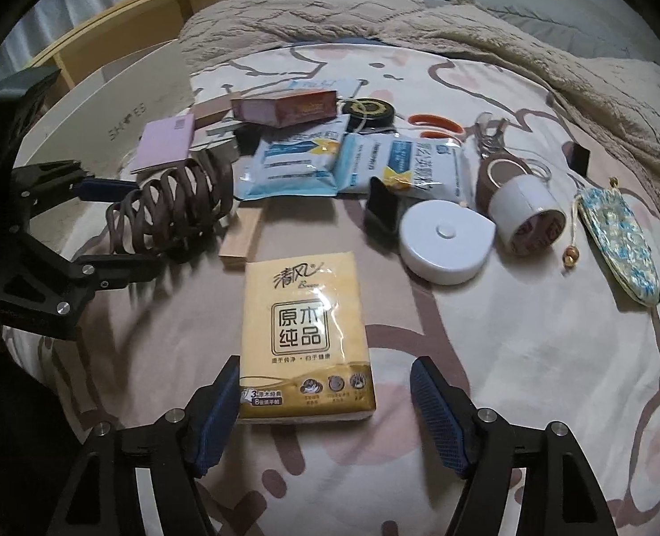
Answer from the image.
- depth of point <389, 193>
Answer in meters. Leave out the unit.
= 0.143
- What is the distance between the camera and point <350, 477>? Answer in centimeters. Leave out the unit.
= 9.2
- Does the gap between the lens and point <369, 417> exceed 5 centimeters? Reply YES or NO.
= YES
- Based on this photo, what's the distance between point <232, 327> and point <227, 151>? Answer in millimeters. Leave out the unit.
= 158
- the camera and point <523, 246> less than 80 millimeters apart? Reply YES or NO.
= NO
